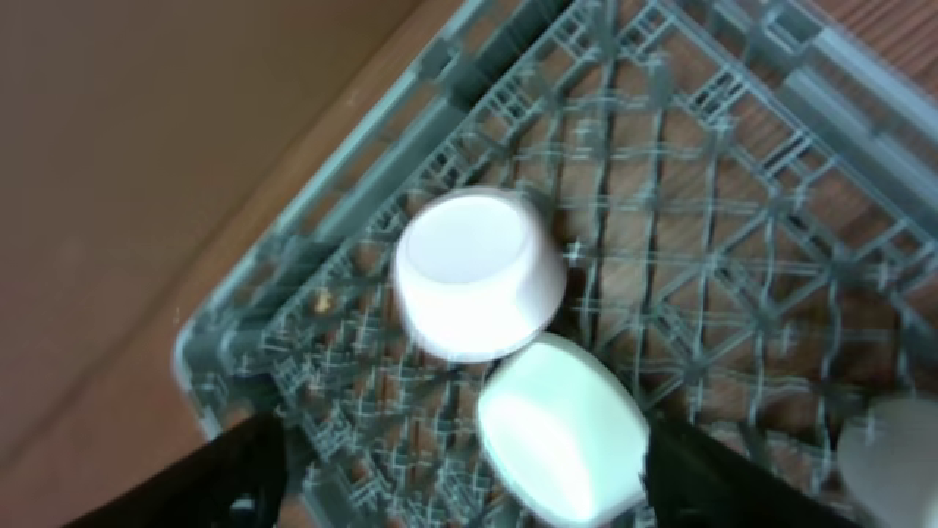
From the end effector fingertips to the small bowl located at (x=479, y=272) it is twenty centimetres.
